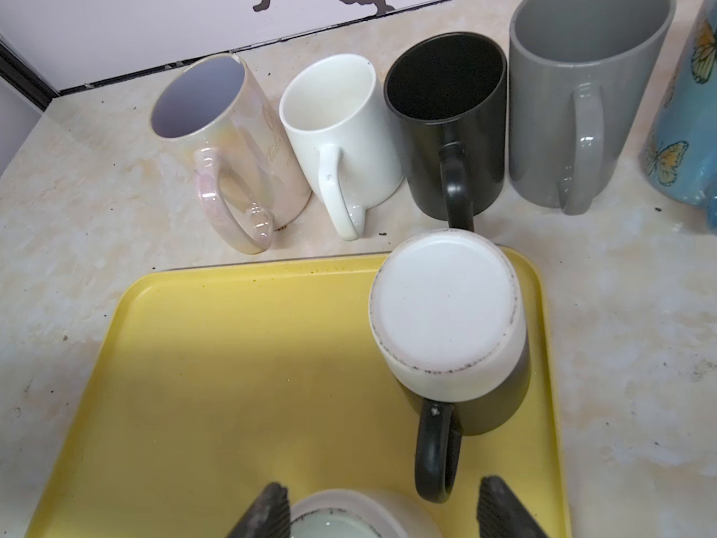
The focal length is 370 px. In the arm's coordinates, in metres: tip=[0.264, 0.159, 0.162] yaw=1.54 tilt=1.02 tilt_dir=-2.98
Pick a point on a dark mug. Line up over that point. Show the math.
Dark mug: at (446, 79)
Going straight down, the gripper lands at: (441, 505)
Gap right in the image: about 0.033 m
Gap up in the image: about 0.259 m
Image right, in the arm's axes = (cos(yaw), sin(yaw)) = (cos(1.54), sin(1.54)) = (0.031, 1.000)
Image up, in the arm's axes = (-sin(yaw), cos(yaw)) = (-1.000, 0.031)
Move = gap right * image right + gap up * image up = 0.033 * (0.031, 1.000) + 0.259 * (-1.000, 0.031) = (-0.258, 0.041) m
Target = tip + move = (0.264, 0.159) + (-0.258, 0.041) = (0.006, 0.200) m
Length of the move = sqrt((-0.258)^2 + 0.041^2) = 0.261 m
Lined up already (within 0.02 m)? 0.261 >= 0.02, so no
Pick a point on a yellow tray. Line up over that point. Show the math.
Yellow tray: at (242, 391)
Going straight down, the gripper lands at: (441, 505)
Gap right in the image: about -0.156 m
Gap up in the image: about 0.077 m
Image right, in the arm's axes = (cos(yaw), sin(yaw)) = (cos(1.54), sin(1.54)) = (0.031, 1.000)
Image up, in the arm's axes = (-sin(yaw), cos(yaw)) = (-1.000, 0.031)
Move = gap right * image right + gap up * image up = -0.156 * (0.031, 1.000) + 0.077 * (-1.000, 0.031) = (-0.082, -0.154) m
Target = tip + move = (0.264, 0.159) + (-0.082, -0.154) = (0.182, 0.005) m
Length of the move = sqrt((-0.082)^2 + (-0.154)^2) = 0.174 m
Lined up already (within 0.02 m)? 0.174 >= 0.02, so no
